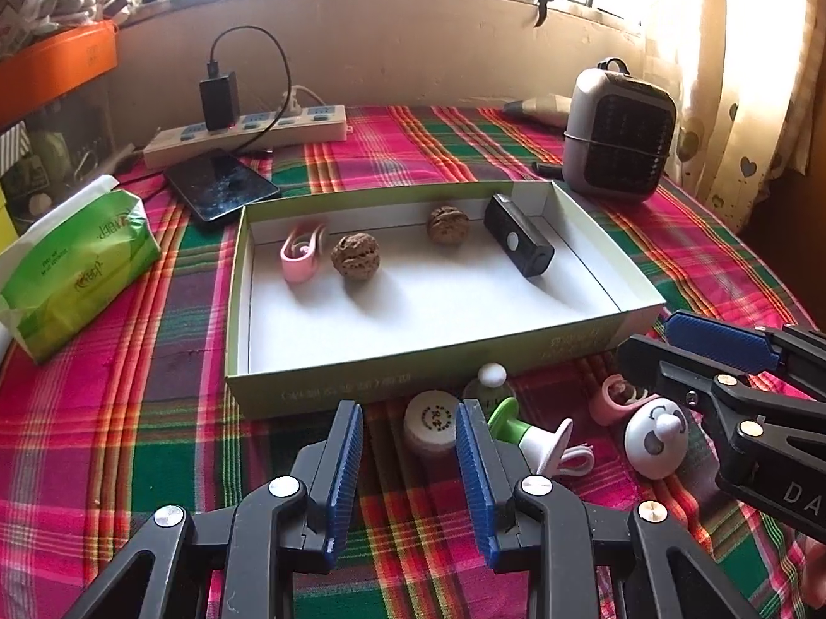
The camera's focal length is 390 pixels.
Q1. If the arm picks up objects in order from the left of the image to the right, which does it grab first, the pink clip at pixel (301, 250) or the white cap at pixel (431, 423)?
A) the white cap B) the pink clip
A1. B) the pink clip

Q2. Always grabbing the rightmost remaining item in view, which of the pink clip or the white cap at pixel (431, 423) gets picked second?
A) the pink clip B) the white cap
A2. A) the pink clip

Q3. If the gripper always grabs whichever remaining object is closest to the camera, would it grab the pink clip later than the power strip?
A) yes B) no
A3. B) no

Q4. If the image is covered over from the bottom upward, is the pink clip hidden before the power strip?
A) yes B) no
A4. A) yes

